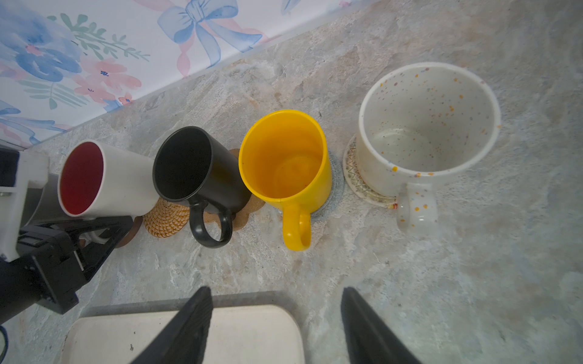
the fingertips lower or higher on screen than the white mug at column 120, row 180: lower
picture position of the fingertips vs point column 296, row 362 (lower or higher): higher
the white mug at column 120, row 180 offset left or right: 0.18 meters to the left
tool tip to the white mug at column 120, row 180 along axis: 0.15 meters
